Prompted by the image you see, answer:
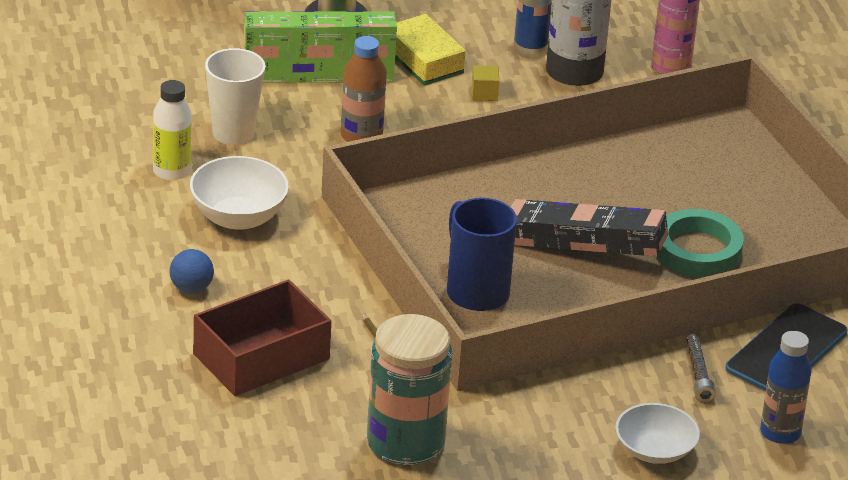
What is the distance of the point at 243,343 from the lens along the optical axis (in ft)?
12.717

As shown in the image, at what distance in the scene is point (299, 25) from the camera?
167.81 inches

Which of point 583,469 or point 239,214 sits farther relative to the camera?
point 239,214

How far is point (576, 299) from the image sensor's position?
3978mm

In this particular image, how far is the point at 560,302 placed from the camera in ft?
13.029

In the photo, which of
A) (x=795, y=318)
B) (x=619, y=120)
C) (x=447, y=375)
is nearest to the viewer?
(x=447, y=375)

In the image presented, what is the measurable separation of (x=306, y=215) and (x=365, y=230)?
11.5 centimetres

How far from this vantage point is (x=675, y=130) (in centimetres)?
426.9

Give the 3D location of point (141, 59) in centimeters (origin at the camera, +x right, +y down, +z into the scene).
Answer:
(-36.6, -23.4, 433.5)

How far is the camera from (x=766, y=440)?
3795mm

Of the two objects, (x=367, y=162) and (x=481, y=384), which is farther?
(x=367, y=162)

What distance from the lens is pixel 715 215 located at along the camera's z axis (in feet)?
13.410

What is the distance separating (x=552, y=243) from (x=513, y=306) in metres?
0.113

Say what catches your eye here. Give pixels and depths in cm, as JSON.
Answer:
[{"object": "ball", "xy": [191, 271], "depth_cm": 391.6}, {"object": "box", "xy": [316, 42], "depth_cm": 427.7}]

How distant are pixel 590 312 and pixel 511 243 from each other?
13.5 centimetres

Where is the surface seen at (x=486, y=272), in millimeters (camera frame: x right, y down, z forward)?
(73, 38, 3916)

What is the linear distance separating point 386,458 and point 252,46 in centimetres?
76.0

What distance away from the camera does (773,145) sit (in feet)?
13.960
